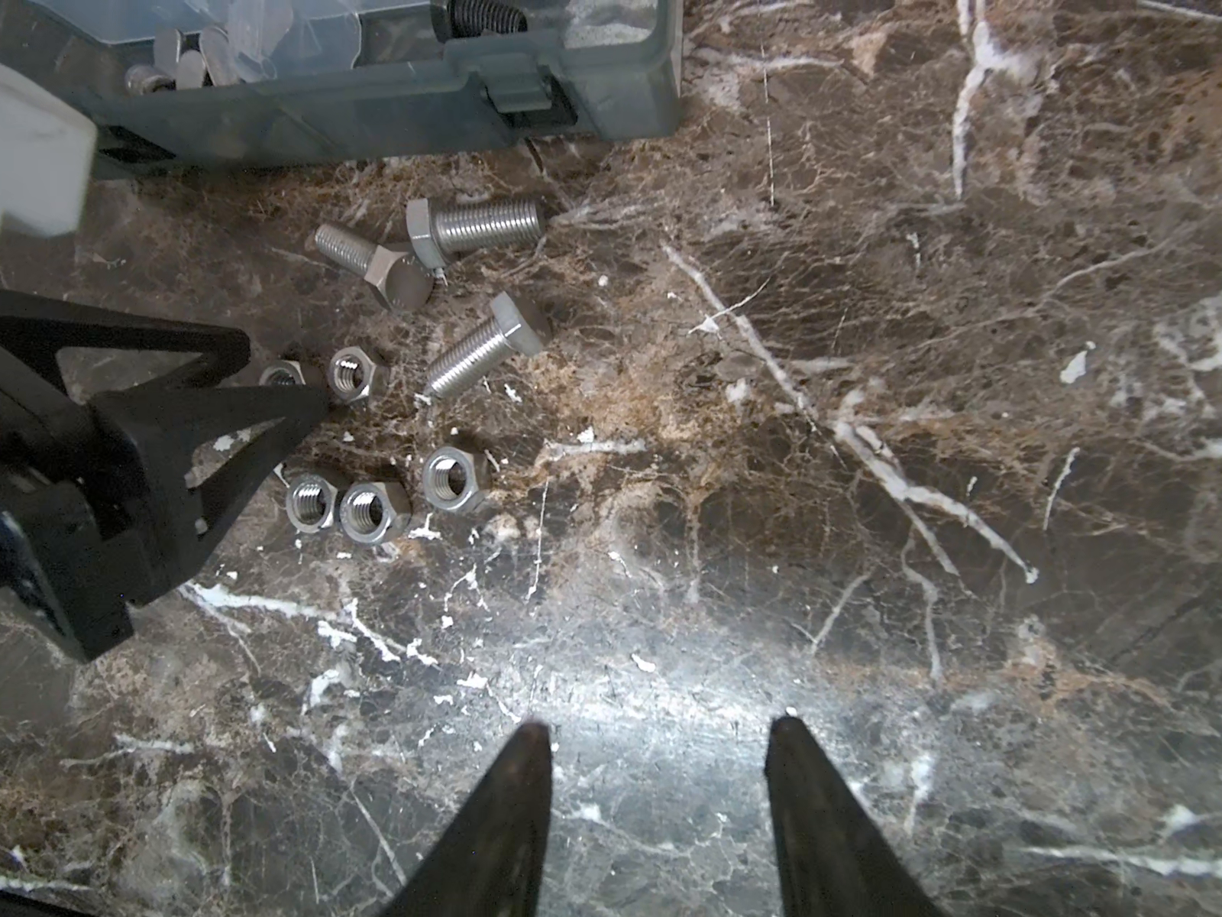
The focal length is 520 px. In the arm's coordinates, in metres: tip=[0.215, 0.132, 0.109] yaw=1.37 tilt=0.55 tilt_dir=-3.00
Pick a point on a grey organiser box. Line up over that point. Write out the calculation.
Grey organiser box: pixel (587, 74)
Spot straight below the gripper: (716, 612)
Offset right in the image ≈ -0.036 m
Offset up in the image ≈ 0.165 m
Image right, in the arm's axes = (cos(yaw), sin(yaw)) = (cos(1.37), sin(1.37)) = (0.199, 0.980)
Image up, in the arm's axes = (-sin(yaw), cos(yaw)) = (-0.980, 0.199)
Move = offset right · image right + offset up · image up = -0.036 · (0.199, 0.980) + 0.165 · (-0.980, 0.199) = (-0.169, -0.002) m
Goal = tip + move = (0.215, 0.132) + (-0.169, -0.002) = (0.046, 0.130) m
Distance to move = √((-0.169)² + (-0.002)²) = 0.169 m
Already lined up (within 0.02 m)? 0.169 ≥ 0.02, so no
